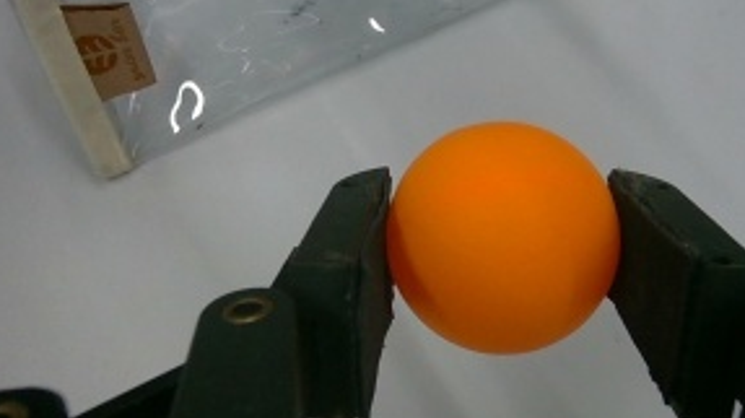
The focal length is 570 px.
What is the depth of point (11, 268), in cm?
17.7
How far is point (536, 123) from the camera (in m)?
0.210
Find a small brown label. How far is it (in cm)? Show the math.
Location: (105, 29)
Edges: (94, 5), (129, 92)
Size in the image = sqrt((129 - 94)**2 + (92 - 5)**2) = 94 px
Actual size ~ 3.0 cm
Distance = focal length * actual size / size in the image = 570 * 3.0 / 94 = 18.2 cm
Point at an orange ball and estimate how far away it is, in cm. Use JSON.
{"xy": [502, 227], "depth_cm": 7.2}
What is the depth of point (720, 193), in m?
0.200
